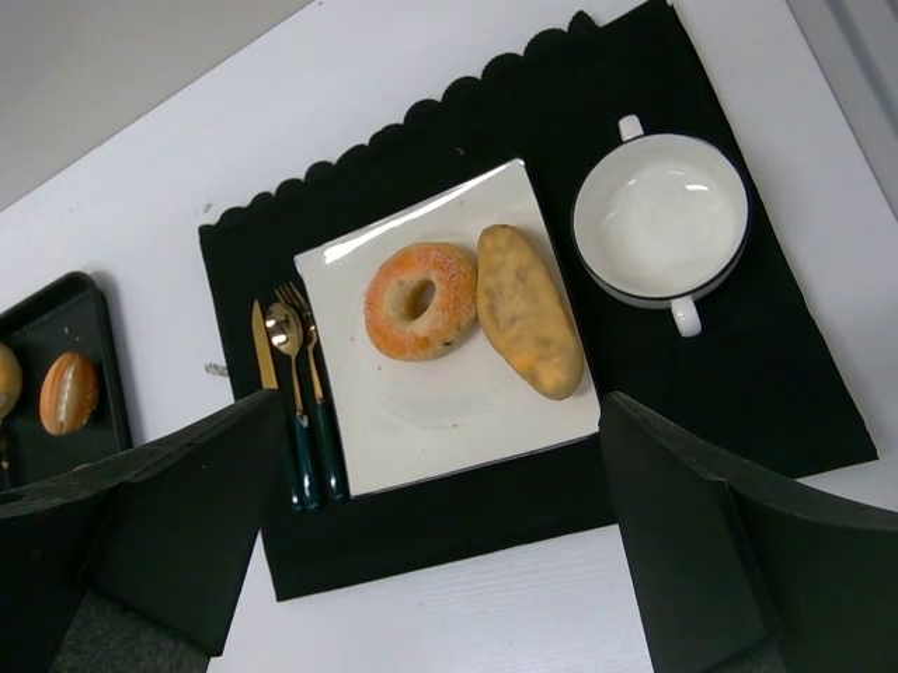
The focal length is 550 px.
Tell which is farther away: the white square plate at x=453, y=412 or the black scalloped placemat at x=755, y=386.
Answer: the white square plate
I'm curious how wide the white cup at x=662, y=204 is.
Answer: 10.5 cm
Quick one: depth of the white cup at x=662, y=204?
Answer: 37.0 cm
